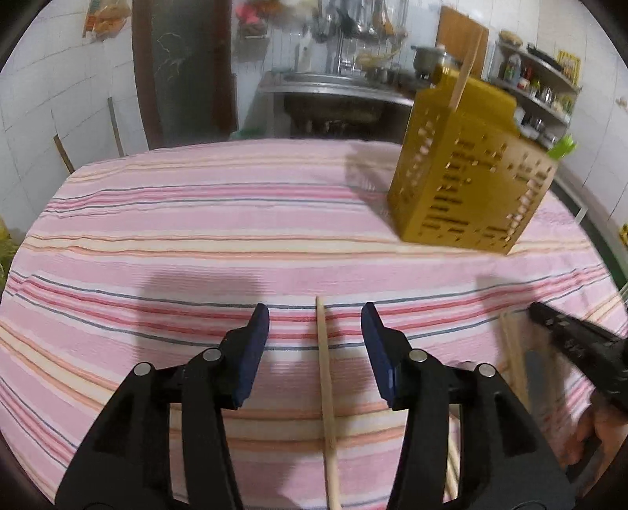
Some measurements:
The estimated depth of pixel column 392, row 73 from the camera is 105.5 cm.
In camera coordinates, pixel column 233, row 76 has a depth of 106.5 cm.
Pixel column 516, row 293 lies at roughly 17.7 cm from the camera.
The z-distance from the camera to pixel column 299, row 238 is 20.4 cm.
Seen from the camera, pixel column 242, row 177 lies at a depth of 25.9 cm.
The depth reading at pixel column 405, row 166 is 21.3 cm.
